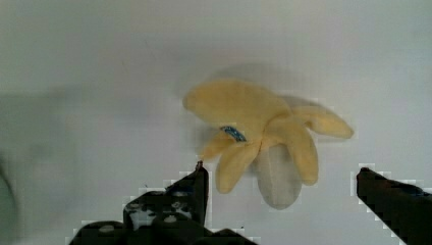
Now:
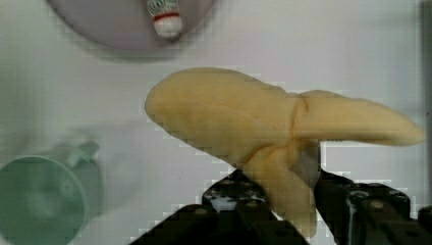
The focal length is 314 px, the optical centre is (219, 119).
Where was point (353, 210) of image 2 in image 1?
on the gripper
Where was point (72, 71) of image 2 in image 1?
out of view
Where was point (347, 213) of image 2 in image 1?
on the gripper
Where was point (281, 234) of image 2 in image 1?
on the gripper
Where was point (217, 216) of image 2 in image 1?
on the gripper
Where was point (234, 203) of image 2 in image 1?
on the gripper
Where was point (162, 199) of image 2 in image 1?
out of view
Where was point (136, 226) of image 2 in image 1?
out of view
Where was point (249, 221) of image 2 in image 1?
on the gripper
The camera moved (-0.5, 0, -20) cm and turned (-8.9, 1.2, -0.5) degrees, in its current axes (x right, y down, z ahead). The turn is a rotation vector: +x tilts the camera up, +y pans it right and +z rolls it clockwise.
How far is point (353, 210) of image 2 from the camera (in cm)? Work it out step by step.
In image 1: it moves with the camera, so can't triangulate
Depth by eye ≈ 12.0 cm
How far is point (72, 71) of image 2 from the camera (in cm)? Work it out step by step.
In image 1: out of view, so can't triangulate
Depth by eye ≈ 40.8 cm
